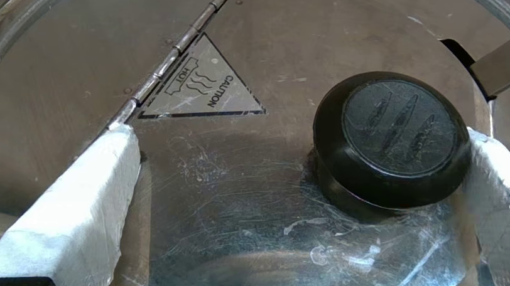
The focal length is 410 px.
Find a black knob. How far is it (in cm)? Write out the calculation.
Position in the image: (391, 132)
Endpoints: (317, 155), (466, 129)
Size in pixels = √((466 - 317)² + (155 - 129)²) = 151 px
Physical size ≈ 4.0 cm
Distance = focal length · physical size / size in pixels = 410 · 4.0 / 151 = 10.9 cm
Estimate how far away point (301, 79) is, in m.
0.142
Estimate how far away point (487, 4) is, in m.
0.160
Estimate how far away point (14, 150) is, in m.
0.129
